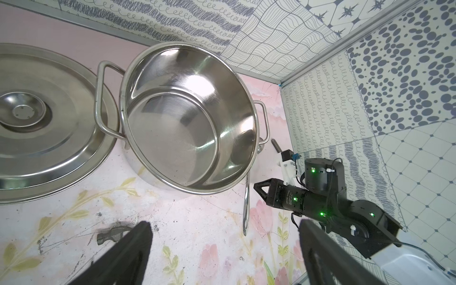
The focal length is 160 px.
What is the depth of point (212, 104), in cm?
44.8
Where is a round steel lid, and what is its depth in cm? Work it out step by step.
Pixel: (54, 144)
Endpoints: (57, 54), (57, 191)
Size in the image = 191 - 54 = 137 px
True size ~ 25.7 cm
Distance = focal length * true size / size in the image = 160 * 25.7 / 137 = 30.0 cm
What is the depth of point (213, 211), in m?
0.428
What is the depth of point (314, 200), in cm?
34.7
